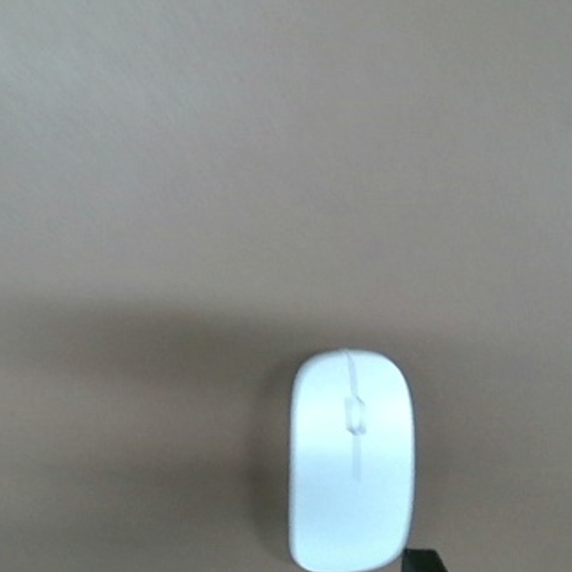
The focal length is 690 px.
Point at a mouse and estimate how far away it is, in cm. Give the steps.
Location: (349, 461)
Edge pixels: (289, 462), (415, 462)
Size in pixels = 415 - 289 = 126 px
Physical size ~ 6.1 cm
Depth = focal length * physical size / size in pixels = 690 * 6.1 / 126 = 33.4 cm
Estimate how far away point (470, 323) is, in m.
0.338
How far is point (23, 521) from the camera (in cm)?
32.3
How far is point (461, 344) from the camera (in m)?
0.339
